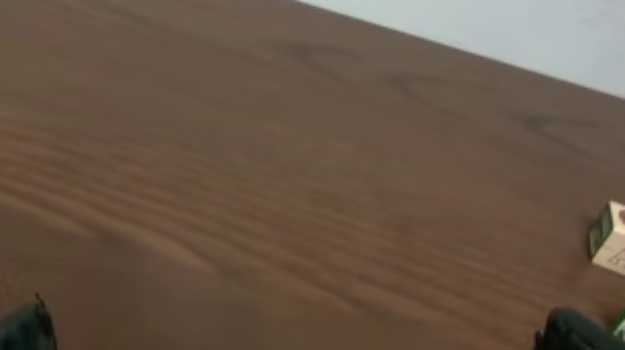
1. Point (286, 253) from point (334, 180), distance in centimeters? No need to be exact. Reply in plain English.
That's roughly 7 cm.
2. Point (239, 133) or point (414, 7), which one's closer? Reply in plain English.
Pretty sure it's point (239, 133).
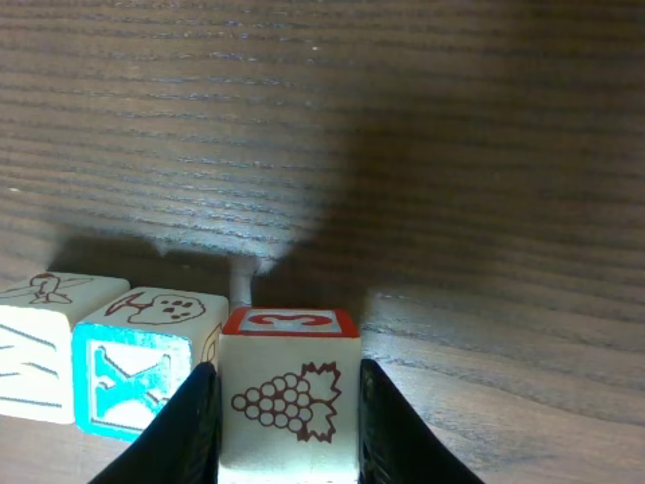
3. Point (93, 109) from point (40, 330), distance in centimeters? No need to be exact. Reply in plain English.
That's roughly 6 cm.
